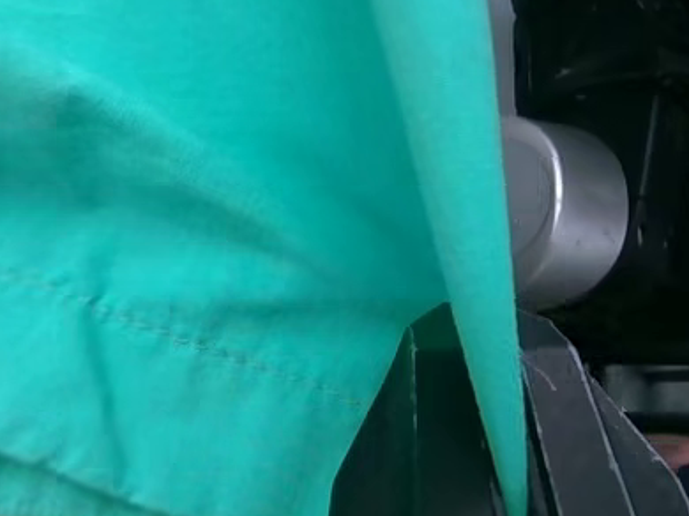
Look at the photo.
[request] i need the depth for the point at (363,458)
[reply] 6.3 cm.
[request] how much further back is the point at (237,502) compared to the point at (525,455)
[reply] 3.7 cm.
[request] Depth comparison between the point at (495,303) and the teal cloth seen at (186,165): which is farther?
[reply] The teal cloth seen at (186,165).
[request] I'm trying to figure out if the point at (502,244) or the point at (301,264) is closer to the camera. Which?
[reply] The point at (502,244).
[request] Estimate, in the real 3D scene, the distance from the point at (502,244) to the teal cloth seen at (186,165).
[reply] 5.1 cm.
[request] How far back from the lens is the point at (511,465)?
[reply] 6.3 cm.
